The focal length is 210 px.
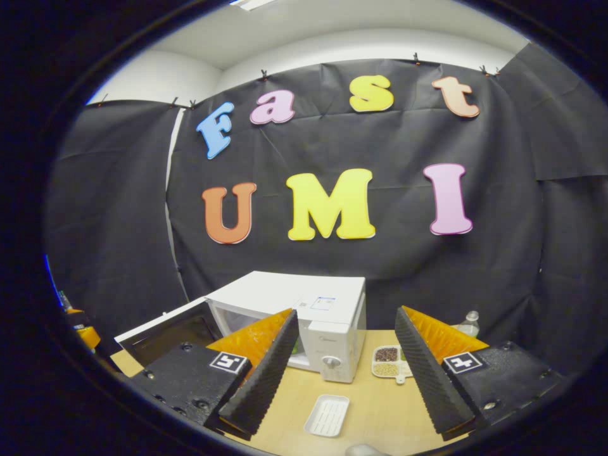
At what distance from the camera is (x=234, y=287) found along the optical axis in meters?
0.609

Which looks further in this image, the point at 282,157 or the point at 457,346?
the point at 282,157

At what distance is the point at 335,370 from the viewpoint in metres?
0.357

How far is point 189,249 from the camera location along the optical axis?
41.69 inches

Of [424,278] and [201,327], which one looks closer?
[201,327]

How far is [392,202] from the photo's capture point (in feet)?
2.312

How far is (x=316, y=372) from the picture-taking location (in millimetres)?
435

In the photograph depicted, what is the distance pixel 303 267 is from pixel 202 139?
1.005 meters

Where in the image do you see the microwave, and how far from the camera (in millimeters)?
(307,301), 483 millimeters

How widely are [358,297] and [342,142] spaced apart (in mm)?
663

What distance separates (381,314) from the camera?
2.403 ft

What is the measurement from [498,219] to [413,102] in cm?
64.6

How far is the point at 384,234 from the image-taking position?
721 millimetres

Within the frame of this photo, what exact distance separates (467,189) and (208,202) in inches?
46.80

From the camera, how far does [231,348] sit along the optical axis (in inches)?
3.57

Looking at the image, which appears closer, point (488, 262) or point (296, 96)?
point (488, 262)

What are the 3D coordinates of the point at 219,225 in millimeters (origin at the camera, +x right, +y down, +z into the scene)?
(-432, -18, 975)

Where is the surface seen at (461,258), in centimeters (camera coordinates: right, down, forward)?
(57.6, 13.0, 58.3)

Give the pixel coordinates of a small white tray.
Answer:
(327, 415)
